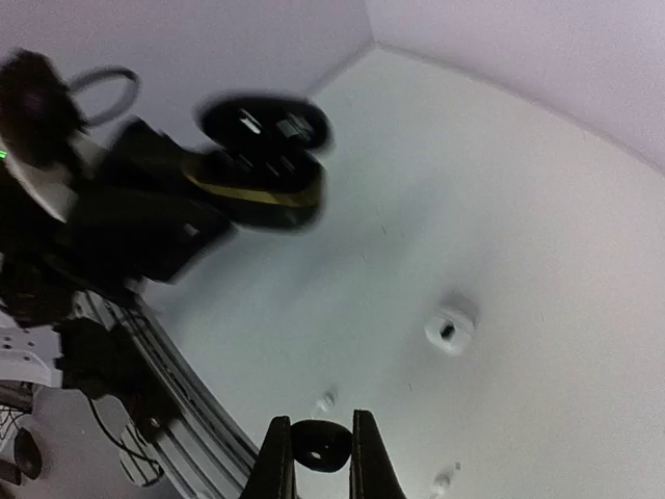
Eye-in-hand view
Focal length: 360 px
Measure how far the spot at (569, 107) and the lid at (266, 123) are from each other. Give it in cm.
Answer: about 63.3 centimetres
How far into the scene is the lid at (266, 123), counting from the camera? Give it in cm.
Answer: about 12.5 centimetres
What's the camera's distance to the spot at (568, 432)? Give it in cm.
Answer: about 30.1 centimetres
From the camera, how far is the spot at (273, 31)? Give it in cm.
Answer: about 53.8 centimetres
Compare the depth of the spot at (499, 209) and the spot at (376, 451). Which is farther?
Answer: the spot at (499, 209)
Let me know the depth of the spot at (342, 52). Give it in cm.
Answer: about 68.0 centimetres
